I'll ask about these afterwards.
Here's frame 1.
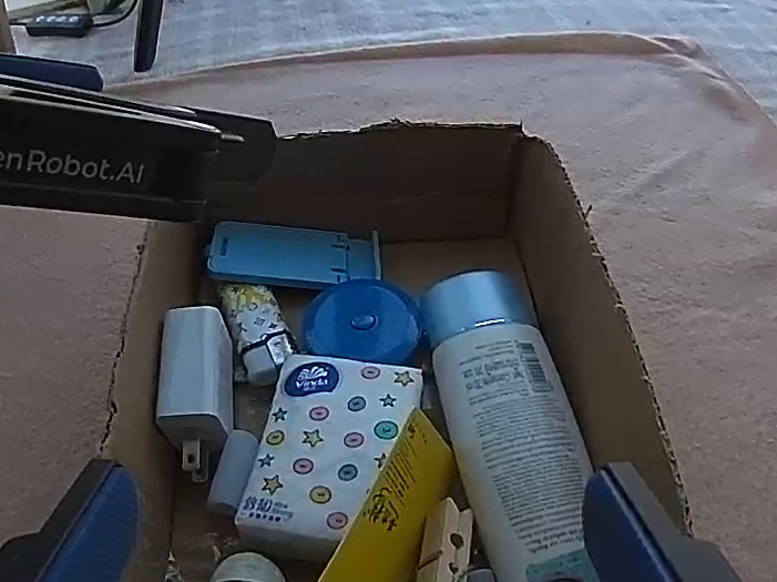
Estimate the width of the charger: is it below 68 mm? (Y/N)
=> Y.
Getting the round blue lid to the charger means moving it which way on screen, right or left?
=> Left.
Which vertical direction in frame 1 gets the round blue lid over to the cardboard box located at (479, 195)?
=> Up.
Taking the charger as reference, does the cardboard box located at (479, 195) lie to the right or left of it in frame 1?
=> Right.
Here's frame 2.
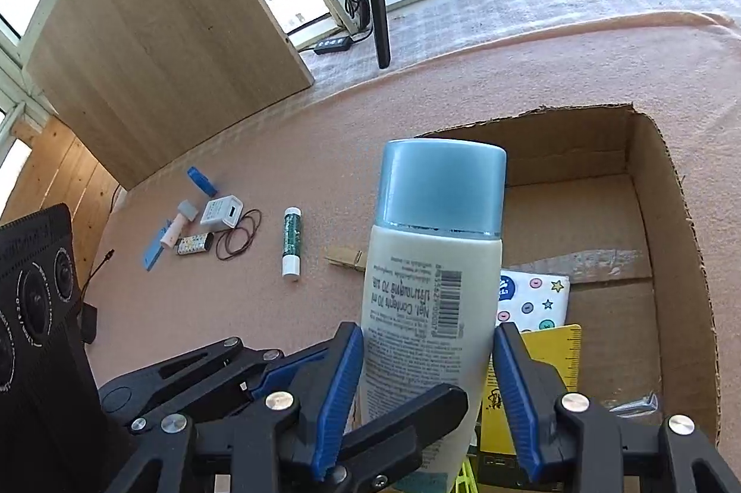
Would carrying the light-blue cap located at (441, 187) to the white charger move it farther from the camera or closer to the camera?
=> Farther.
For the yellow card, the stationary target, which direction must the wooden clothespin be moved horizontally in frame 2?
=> Right.
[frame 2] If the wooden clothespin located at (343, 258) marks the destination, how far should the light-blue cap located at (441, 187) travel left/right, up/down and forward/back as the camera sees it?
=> 69 mm to the left, 31 mm down, 175 mm forward.
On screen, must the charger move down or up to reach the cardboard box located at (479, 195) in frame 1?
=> Up.
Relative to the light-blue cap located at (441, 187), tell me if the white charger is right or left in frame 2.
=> Left.
